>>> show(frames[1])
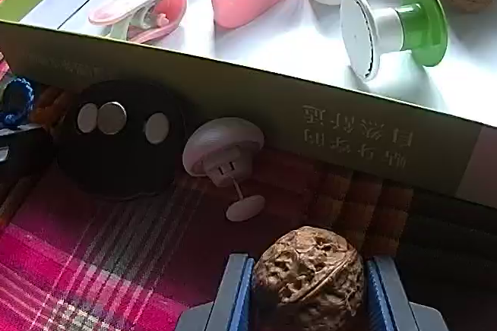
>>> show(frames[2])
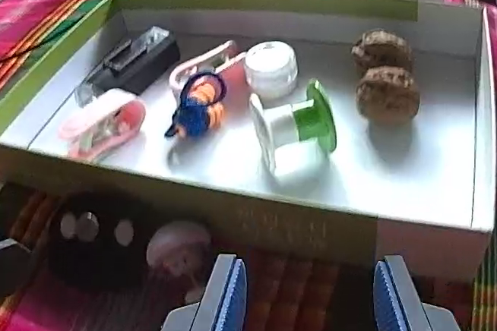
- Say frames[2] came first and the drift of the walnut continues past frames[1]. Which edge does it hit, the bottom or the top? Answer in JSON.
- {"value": "the bottom"}
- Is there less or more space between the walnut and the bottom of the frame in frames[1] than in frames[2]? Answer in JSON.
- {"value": "less"}
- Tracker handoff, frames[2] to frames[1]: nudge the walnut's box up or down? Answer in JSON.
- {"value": "down"}
